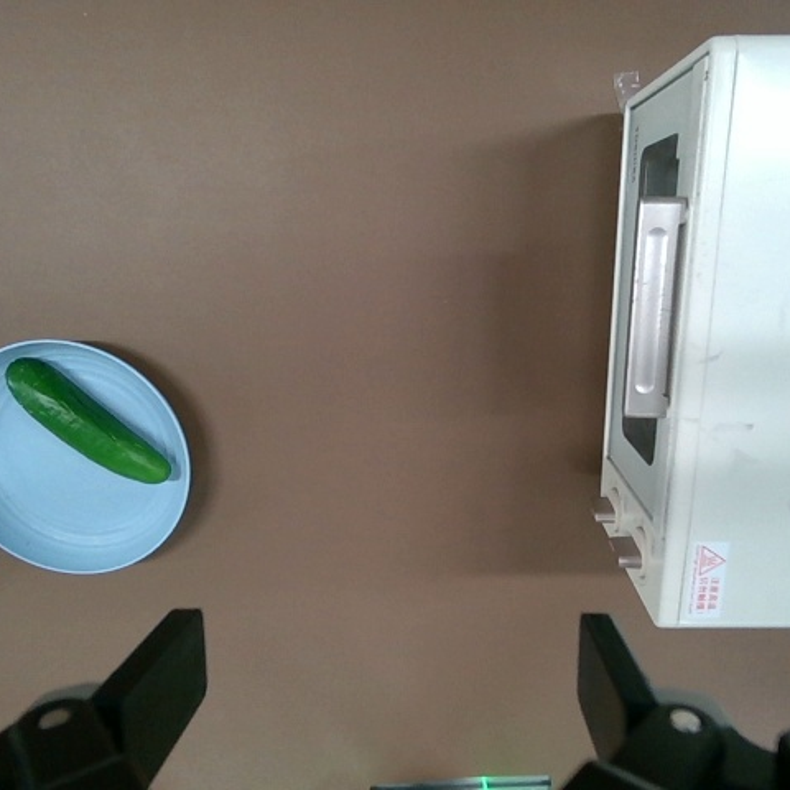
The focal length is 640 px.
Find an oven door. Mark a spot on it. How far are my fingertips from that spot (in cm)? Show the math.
Where the fingertips would meet: at (403, 613), depth ~ 15.5 cm
Oven door: at (652, 306), depth ~ 38.1 cm
Ahead = object depth - fingertip depth = 38.1 - 15.5 = 22.6 cm
Right of the fingertips ~ 13.5 cm
Down from the fingertips ~ -10.7 cm
Straight-line distance = sqrt(ahead**2 + right**2 + down**2) = sqrt(22.6**2 + 13.5**2 + (-10.7)**2) = 28.4 cm
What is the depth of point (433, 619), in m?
0.645
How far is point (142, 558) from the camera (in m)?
0.622
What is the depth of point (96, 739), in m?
0.090
